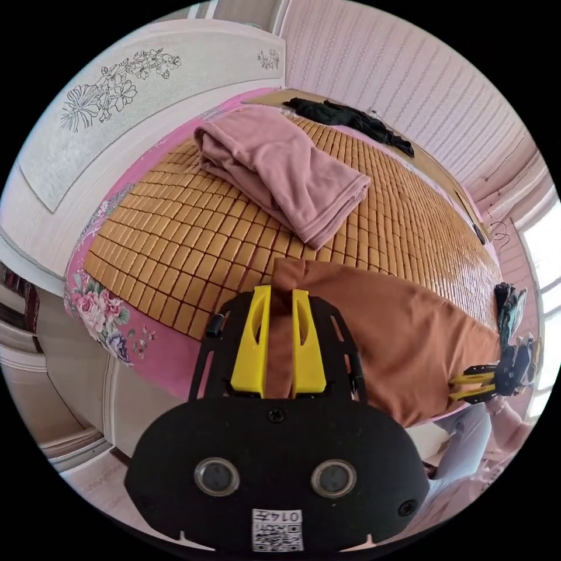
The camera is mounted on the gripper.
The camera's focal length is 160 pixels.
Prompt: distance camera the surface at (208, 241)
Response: approx. 0.26 metres

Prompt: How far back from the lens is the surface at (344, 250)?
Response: approx. 0.30 metres

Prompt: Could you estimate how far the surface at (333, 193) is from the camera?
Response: approx. 0.29 metres

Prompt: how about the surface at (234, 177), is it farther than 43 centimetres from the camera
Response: nope

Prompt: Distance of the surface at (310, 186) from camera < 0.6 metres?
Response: yep

